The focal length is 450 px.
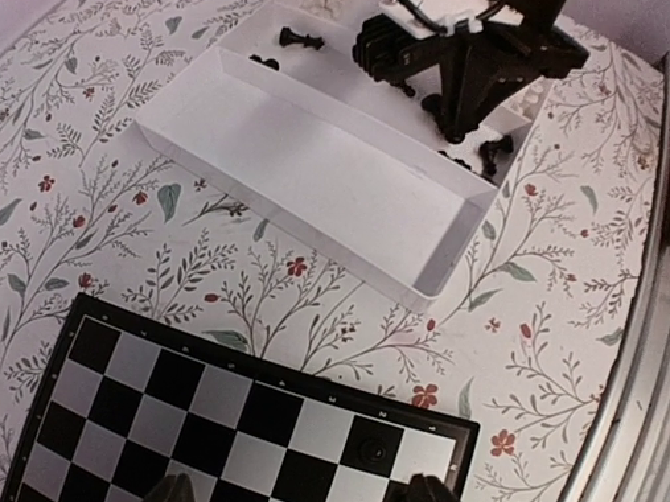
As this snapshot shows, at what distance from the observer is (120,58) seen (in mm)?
396

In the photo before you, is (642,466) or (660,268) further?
(660,268)

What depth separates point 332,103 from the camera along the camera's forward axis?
338mm

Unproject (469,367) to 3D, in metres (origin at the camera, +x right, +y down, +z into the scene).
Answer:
(0.090, 0.077, 0.284)

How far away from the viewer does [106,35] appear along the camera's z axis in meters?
0.41

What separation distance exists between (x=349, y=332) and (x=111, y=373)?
158mm

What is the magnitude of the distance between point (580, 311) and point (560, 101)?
0.695 feet

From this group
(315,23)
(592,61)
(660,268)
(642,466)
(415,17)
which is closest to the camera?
(415,17)

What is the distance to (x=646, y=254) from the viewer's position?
324 millimetres

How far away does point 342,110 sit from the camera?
336 millimetres

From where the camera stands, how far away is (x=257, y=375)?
0.26 meters

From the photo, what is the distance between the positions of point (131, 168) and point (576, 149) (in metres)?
0.39

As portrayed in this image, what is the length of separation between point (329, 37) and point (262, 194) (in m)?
0.19

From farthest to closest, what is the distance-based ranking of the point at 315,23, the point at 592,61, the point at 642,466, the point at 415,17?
the point at 592,61, the point at 315,23, the point at 642,466, the point at 415,17

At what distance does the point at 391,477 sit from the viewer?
23.9 cm

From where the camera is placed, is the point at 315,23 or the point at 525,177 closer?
the point at 525,177

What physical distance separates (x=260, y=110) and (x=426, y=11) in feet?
0.63

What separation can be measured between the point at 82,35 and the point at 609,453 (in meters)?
0.64

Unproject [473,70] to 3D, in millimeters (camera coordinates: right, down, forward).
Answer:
(87, -112, 258)

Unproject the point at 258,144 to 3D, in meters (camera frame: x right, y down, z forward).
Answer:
(-0.060, -0.085, 0.349)

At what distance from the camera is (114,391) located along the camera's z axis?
0.25m

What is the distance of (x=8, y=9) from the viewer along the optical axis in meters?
0.41
